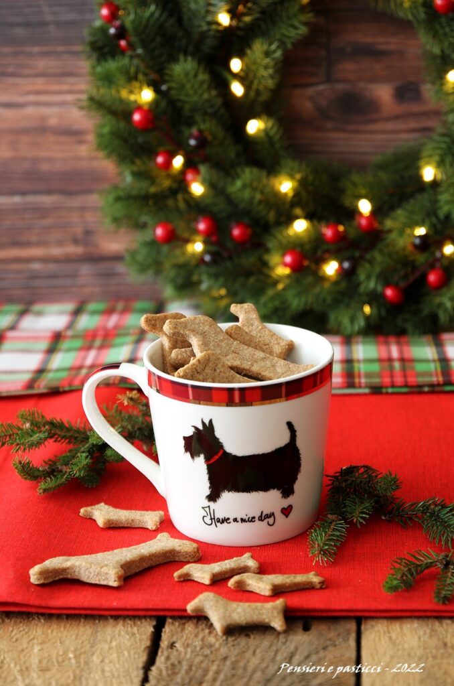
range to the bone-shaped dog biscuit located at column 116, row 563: 52.1 cm.
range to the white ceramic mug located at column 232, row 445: 52.5 cm.
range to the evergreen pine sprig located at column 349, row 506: 55.8 cm.
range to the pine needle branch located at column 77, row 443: 63.1 cm.
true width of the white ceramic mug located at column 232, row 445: 10.9 cm.
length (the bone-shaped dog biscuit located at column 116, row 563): 7.7 cm.
